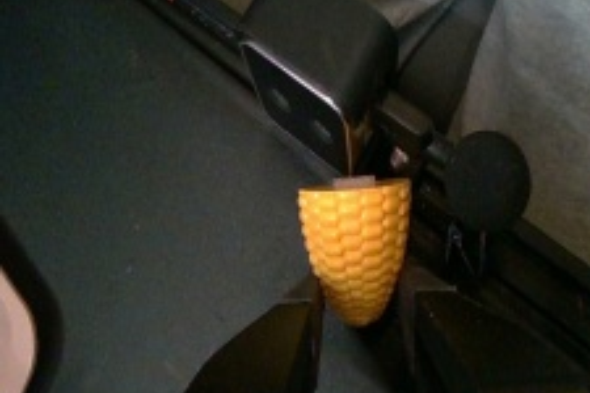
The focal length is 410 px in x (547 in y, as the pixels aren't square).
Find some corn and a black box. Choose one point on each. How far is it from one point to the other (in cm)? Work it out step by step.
Corn: pixel (350, 247), depth ≈ 12.1 cm
Black box: pixel (329, 37), depth ≈ 12.1 cm
Offset across the image ≈ 4.7 cm
Depth offset = 12.1 - 12.1 = 0.0 cm
Straight-line distance = √(offset across the image² + depth offset²) = √(4.7² + 0.0²) = 4.7 cm
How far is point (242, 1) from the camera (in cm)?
36.0
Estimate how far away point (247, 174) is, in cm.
17.7
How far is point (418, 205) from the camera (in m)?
0.16
